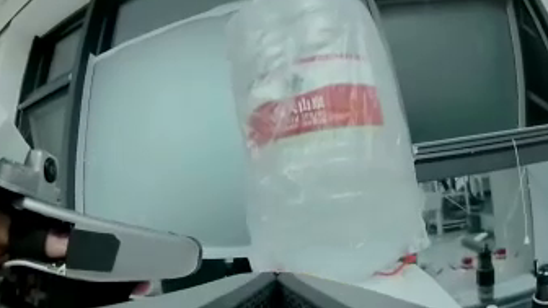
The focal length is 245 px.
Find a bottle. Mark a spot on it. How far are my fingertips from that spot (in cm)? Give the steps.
Where the fingertips would meet: pixel (267, 274), depth ≈ 10.7 cm
Bottle: pixel (318, 124), depth ≈ 28.6 cm
Ahead = object depth − fingertip depth = 28.6 − 10.7 = 17.9 cm
Right of the fingertips ≈ 4.9 cm
Down from the fingertips ≈ -9.3 cm
Distance = √(ahead² + right² + down²) = √(17.9² + 4.9² + (-9.3)²) = 20.8 cm
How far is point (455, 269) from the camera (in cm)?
97.1
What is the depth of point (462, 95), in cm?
91.0
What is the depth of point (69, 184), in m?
1.180
